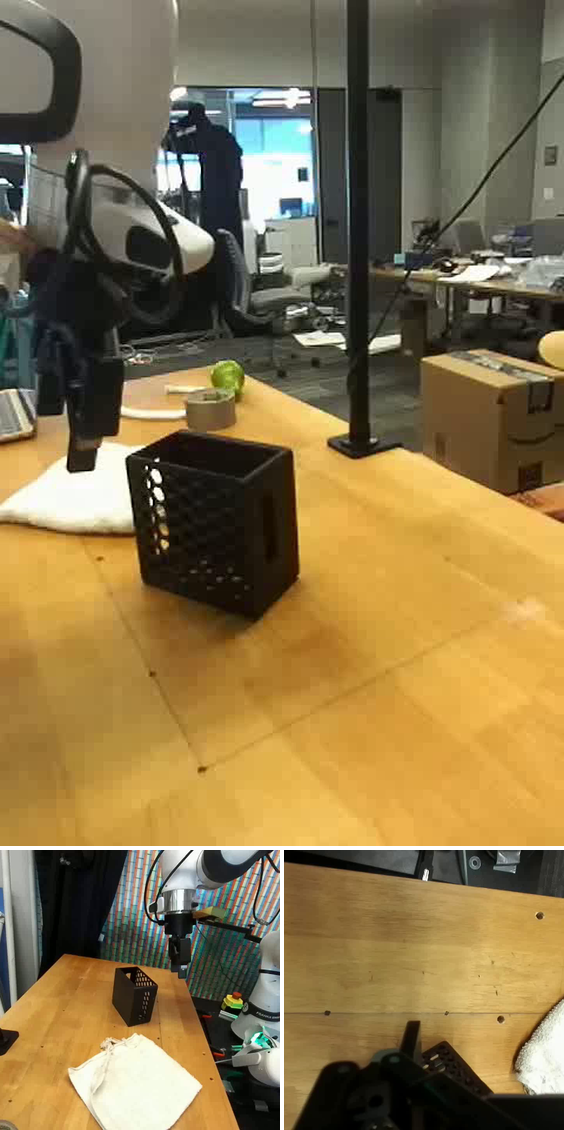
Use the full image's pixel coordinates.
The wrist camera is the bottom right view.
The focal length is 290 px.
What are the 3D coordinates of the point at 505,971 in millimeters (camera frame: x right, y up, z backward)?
(97, 22, -334)

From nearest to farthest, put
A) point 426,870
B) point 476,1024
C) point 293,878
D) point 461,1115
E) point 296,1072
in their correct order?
point 461,1115, point 293,878, point 296,1072, point 476,1024, point 426,870

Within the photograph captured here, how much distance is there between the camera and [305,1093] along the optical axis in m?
0.31

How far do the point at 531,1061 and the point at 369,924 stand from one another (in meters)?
0.24

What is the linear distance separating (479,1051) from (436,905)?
17.8 cm

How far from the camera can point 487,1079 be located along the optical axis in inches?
13.77

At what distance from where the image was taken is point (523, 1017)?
0.35 meters

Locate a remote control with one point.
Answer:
[462, 1069]

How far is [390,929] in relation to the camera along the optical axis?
0.994 feet

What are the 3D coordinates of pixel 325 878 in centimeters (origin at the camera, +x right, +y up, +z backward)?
(-9.5, 10.8, -28.5)

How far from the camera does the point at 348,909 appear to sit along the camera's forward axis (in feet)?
0.96

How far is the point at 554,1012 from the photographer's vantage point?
1.126 feet

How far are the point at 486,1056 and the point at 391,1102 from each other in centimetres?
24.7

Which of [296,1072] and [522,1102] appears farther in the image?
[296,1072]

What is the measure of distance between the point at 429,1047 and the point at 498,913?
0.569ft

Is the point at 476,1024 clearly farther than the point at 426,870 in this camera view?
No

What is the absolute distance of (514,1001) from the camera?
342mm

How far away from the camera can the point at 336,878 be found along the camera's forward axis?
28.7 centimetres
